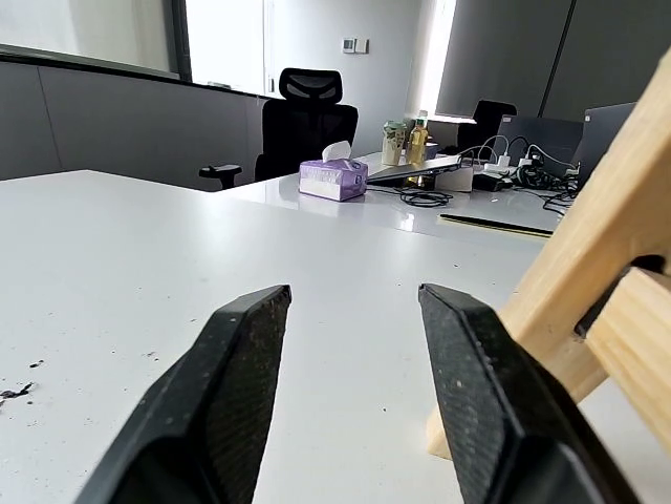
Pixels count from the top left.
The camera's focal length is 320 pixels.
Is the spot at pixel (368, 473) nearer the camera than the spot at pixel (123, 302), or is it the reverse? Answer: The spot at pixel (368, 473).
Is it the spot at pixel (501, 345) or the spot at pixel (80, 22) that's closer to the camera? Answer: The spot at pixel (501, 345).
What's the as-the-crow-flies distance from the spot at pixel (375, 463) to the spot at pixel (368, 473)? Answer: 0.006 meters.
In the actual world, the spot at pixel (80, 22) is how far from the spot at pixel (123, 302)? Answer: 1.489 meters.
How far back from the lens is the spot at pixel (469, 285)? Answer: 0.325 meters.
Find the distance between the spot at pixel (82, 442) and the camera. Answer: 0.139 meters.
